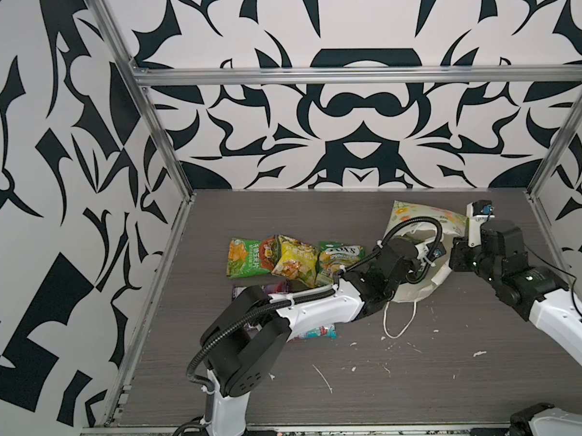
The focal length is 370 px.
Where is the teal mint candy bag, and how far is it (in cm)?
(330, 331), 90.2 cm
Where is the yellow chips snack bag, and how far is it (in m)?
(297, 260), 0.979 m
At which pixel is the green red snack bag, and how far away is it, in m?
(247, 257), 1.021 m
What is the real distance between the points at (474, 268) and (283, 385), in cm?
50.6
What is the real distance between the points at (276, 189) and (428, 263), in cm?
69.8
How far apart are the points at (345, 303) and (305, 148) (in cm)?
67.6
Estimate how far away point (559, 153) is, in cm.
112.9
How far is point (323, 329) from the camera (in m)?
0.894
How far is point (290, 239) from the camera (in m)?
1.034
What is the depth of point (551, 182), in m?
1.202
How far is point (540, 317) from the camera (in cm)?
54.6
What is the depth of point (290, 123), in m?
1.092
